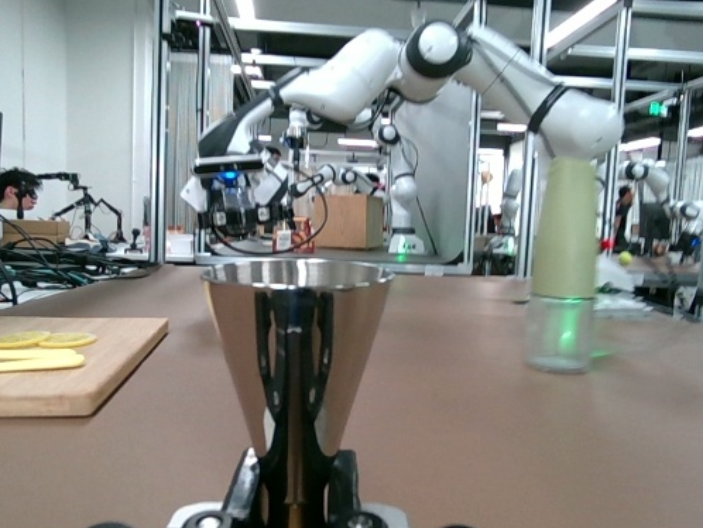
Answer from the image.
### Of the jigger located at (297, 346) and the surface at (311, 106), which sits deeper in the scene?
The surface at (311, 106) is farther.

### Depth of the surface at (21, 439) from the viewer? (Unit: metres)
That's 0.357m.

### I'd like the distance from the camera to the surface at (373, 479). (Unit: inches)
That's 13.0in.

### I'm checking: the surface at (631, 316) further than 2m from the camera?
no

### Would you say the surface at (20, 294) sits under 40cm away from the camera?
no

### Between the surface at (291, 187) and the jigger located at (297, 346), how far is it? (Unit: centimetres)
My estimate is 81.4cm.

